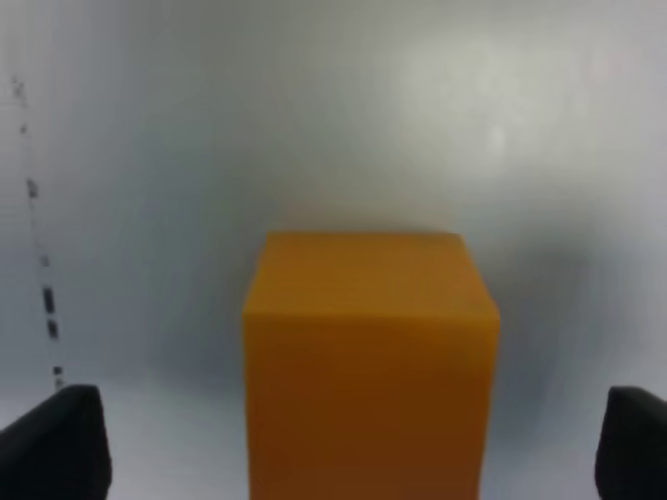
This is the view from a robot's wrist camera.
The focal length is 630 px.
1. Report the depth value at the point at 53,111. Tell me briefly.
Close to 16.9 cm.
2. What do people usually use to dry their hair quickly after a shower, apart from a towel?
A hair dryer
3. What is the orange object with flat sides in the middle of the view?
A block
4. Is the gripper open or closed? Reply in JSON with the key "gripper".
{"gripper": "open"}
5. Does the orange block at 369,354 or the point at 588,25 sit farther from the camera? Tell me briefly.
The point at 588,25, I'd say.
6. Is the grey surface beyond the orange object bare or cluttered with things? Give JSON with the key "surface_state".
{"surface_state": "bare"}
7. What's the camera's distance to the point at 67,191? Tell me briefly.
17.7 cm or so.
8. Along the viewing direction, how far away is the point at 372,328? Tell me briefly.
Somewhere near 13.3 cm.
